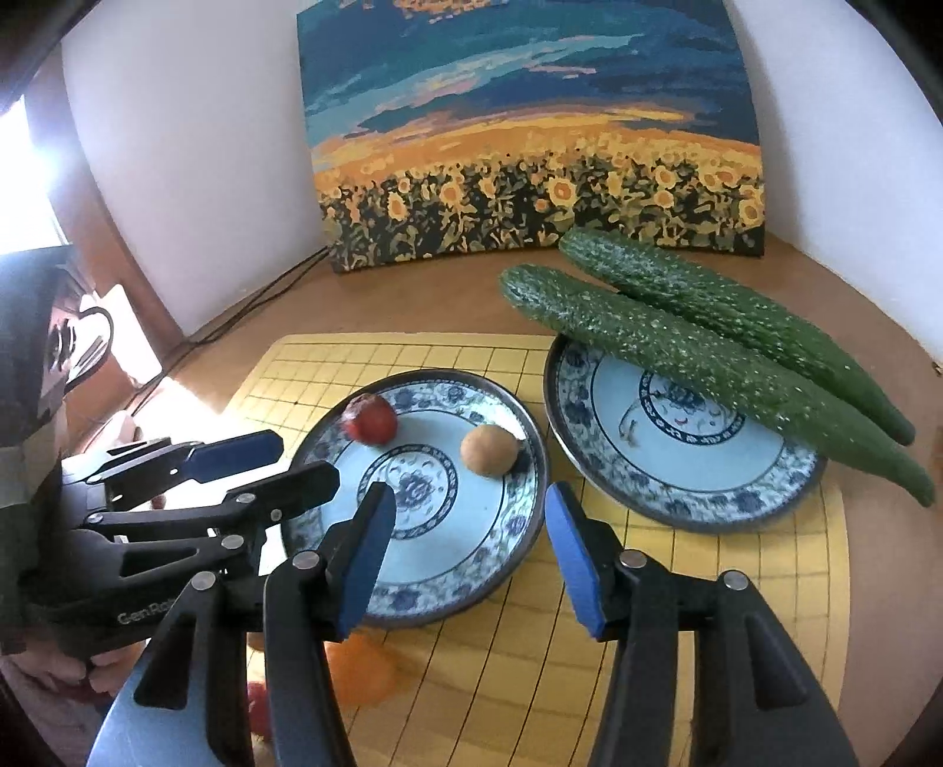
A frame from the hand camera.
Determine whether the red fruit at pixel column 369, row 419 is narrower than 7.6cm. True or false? True.
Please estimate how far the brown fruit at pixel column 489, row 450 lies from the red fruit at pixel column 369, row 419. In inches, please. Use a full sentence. The brown fruit at pixel column 489, row 450 and the red fruit at pixel column 369, row 419 sit about 2.7in from each other.
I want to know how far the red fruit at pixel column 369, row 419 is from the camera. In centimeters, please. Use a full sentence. The depth of the red fruit at pixel column 369, row 419 is 18.9cm.
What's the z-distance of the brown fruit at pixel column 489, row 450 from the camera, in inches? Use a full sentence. The brown fruit at pixel column 489, row 450 is at a depth of 6.4in.
